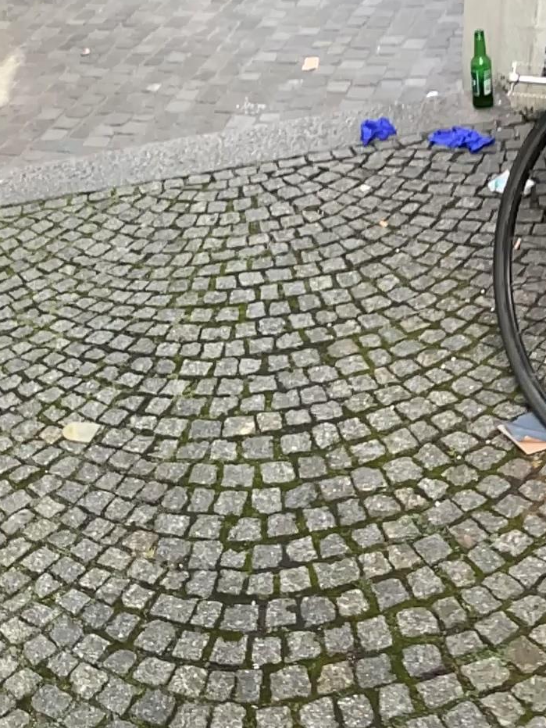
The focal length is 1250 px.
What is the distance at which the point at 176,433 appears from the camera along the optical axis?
2500 mm

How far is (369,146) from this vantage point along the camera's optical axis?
3.48 m

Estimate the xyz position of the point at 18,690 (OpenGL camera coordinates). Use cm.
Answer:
(-40, -52, -198)

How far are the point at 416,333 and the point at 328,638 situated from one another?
0.85 metres

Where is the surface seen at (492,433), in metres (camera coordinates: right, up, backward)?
(0.40, -0.13, -2.35)

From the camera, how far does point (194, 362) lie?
2701 mm

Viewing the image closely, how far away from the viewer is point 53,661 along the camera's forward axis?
2028 millimetres

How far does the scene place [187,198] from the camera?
3.38 meters

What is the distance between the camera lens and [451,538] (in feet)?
7.05

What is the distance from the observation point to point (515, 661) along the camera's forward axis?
1.92 meters

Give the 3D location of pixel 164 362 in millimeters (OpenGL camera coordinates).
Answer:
(-235, 2, -2714)

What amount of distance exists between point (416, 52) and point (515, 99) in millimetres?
835

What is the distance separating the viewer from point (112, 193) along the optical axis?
348cm

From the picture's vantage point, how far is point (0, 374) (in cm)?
275
